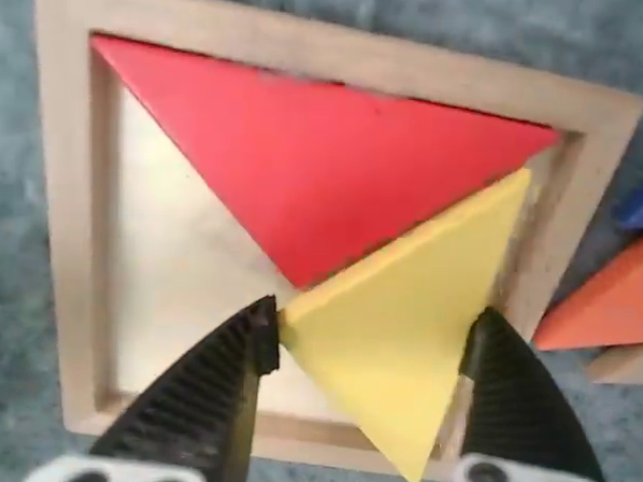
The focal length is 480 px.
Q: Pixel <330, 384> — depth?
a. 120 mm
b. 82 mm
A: a.
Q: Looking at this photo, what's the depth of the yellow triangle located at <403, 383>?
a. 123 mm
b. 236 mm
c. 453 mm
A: a.
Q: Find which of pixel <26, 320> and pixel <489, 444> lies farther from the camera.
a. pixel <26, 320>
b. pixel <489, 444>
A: a.
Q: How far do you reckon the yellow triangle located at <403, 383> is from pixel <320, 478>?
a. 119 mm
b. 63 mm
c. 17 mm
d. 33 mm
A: b.
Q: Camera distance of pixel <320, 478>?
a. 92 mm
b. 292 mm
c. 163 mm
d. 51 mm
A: c.
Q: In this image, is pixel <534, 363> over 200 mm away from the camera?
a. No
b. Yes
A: a.
